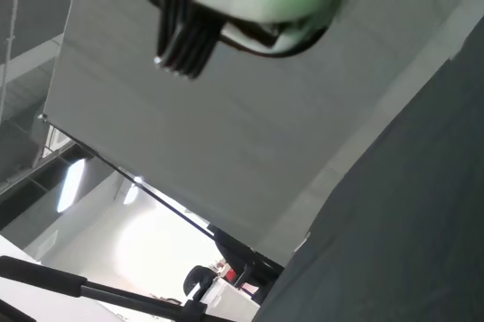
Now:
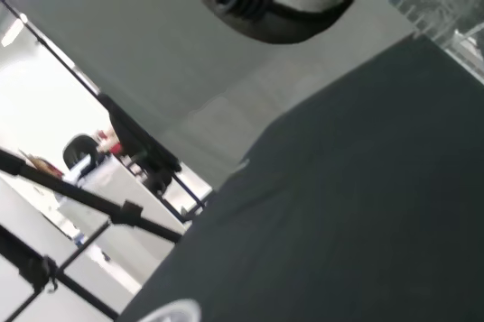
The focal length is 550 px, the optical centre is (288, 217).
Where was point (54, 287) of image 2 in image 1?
out of view
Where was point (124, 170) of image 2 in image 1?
[231, 289]
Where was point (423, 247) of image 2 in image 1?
[450, 238]
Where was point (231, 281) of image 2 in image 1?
out of view
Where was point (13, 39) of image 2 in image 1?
[133, 199]
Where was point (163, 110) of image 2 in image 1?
[254, 221]
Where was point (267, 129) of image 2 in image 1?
[328, 199]
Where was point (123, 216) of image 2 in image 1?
[187, 317]
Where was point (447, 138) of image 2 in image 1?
[478, 119]
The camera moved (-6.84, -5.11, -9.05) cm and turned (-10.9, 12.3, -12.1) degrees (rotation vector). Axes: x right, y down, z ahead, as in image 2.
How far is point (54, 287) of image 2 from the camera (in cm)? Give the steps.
Same point in image 1: out of view, so can't triangulate
Depth by eye ≈ 91.0 cm
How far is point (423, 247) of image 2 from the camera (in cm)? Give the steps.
Same point in image 1: (450, 238)
Lens distortion: small
Corrected for the turn = (450, 238) rotated by (10.9, -12.3, 12.1) degrees = (332, 155)
Parallax in y = 155 - 247 = -92 px
Pixels from centre = 155 - 217 = -62 px
Depth = (focal length × move down - pixels from centre × move ahead) / parallax = (550 × (-5.11) - (-62) × (-9.05)) / (-92) = (-2810.5 - 561.1) / (-92) = -3371.6 / (-92) = 36.6 cm
